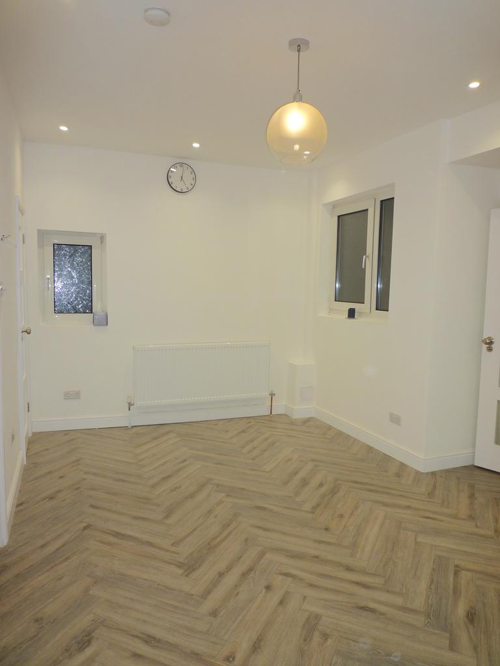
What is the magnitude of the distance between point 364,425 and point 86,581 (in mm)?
3053

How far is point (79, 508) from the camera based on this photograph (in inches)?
124

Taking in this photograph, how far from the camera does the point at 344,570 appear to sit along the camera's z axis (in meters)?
2.54

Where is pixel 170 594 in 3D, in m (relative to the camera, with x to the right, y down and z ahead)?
(-0.40, 1.32, 2.31)

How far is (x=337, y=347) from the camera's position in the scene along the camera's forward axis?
509cm

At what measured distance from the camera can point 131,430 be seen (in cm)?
484

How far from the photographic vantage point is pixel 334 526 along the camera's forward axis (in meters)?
3.00

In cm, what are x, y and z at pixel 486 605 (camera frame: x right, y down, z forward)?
(118, 136, 229)

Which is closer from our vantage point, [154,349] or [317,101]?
[317,101]

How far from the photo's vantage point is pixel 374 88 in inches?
123

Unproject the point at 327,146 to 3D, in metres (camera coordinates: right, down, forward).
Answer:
(0.74, -1.80, 4.43)

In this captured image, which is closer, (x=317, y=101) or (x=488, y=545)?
(x=488, y=545)

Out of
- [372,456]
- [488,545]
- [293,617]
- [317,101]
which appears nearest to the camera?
[293,617]

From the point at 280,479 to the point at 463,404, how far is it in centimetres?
176

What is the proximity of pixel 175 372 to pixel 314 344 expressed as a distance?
1705 millimetres

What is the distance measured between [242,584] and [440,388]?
2405mm

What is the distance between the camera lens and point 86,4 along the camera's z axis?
7.38ft

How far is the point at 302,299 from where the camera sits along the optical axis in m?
5.59

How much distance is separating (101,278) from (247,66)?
9.40 feet

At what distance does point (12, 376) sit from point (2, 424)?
0.59 meters

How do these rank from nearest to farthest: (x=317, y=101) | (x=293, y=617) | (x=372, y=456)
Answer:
(x=293, y=617) < (x=317, y=101) < (x=372, y=456)

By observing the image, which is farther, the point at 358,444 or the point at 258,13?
the point at 358,444

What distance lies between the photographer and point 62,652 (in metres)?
1.94
